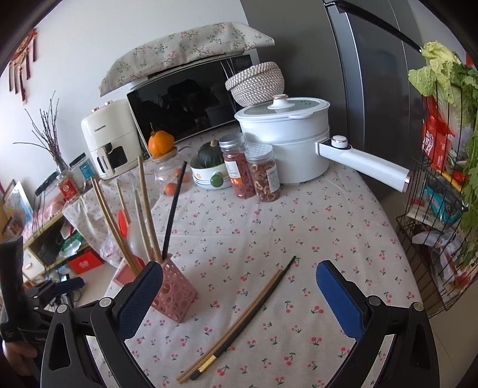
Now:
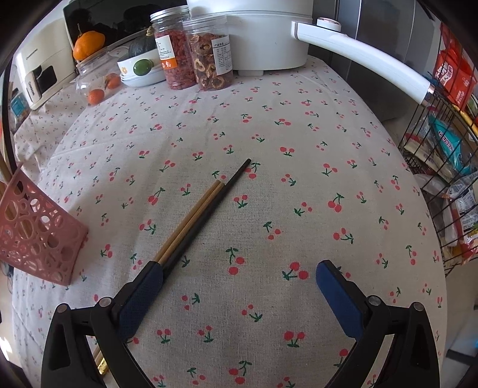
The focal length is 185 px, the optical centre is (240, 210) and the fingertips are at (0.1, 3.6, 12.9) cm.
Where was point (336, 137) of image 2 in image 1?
[345, 233]
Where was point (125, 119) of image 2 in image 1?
[209, 220]
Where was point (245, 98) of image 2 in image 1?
[290, 210]
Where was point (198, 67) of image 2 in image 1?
[257, 186]
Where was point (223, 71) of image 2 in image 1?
[274, 189]
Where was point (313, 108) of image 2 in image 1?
[333, 212]
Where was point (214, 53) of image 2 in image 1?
[268, 178]
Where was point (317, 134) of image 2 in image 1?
[333, 234]
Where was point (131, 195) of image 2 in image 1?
[229, 275]
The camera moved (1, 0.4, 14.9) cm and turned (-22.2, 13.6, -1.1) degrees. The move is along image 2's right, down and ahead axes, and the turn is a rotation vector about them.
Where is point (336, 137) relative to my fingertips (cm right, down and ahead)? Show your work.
Same point in image 1: (345, 233)
Lens distortion: too large to triangulate
Depth by eye: about 17.0 cm
Right of the camera: about 10.5 cm
Down from the camera: about -7.9 cm
From the fingertips = (right, down, depth) - fingertips = (10.5, -7.9, 17.0) - (0.1, 3.6, 12.9) = (10.4, -11.5, 4.1) cm
Is that point where the fingertips would close? no
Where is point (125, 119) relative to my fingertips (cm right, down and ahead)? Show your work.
Same point in image 1: (209, 220)
Lens distortion: too large to triangulate
Depth by eye: about 21.3 cm
Right of the camera: about -17.3 cm
Down from the camera: about -13.6 cm
From the fingertips = (right, down, depth) - fingertips = (-17.3, -13.6, 21.3) - (0.1, 3.6, 12.9) = (-17.4, -17.2, 8.4) cm
Is that point where the fingertips would close? no
